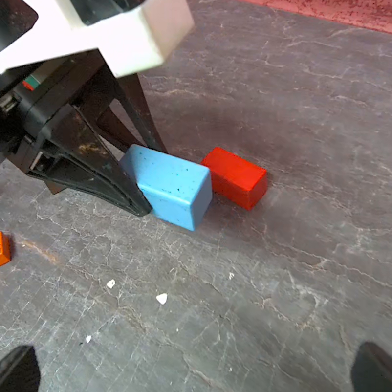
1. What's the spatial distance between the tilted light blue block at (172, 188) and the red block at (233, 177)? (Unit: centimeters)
~12.2 cm
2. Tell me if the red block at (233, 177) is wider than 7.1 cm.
nope
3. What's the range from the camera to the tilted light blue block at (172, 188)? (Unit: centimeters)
~19.3 cm
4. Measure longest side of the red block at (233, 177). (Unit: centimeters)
~6.6 cm
